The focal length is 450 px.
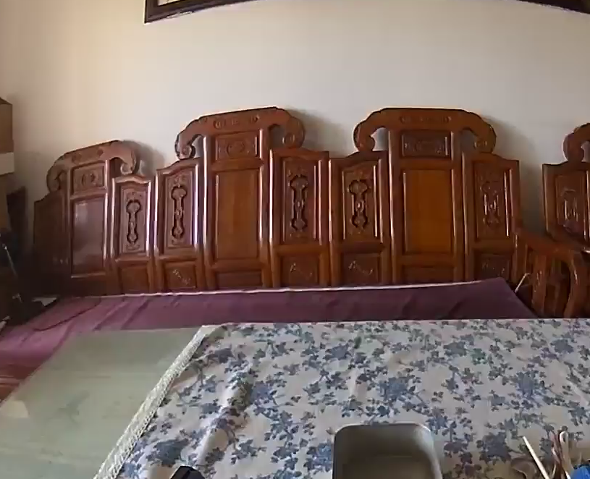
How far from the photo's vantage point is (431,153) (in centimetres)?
157.8

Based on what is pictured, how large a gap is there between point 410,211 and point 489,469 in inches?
47.31

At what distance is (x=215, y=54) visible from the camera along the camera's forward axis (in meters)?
1.71

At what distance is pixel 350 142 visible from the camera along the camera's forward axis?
5.505ft

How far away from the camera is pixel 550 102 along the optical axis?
4.900 feet

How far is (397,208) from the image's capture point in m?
1.60

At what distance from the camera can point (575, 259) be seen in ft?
3.17

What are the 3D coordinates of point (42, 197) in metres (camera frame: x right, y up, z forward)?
(-1.244, 0.270, 1.937)

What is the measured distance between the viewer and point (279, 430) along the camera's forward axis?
0.61 metres

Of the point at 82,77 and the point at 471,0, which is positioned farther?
the point at 82,77

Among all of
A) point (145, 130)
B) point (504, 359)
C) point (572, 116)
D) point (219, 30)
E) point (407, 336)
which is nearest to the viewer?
point (504, 359)

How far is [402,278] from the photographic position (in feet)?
5.19

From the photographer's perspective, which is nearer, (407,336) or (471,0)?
(407,336)

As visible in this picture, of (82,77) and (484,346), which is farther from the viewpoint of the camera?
(82,77)

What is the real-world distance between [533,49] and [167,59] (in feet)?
4.79

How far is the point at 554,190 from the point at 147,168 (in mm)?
1642

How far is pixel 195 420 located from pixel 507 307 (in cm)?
100.8

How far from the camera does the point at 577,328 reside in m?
0.84

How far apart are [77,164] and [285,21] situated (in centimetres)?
107.0

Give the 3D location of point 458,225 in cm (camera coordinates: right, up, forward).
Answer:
(58.7, 6.5, 154.9)

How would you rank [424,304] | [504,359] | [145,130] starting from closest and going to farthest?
[504,359], [424,304], [145,130]

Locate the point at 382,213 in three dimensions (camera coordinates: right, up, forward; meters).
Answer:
(0.315, 0.097, 1.607)

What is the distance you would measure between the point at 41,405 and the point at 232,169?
3.820ft
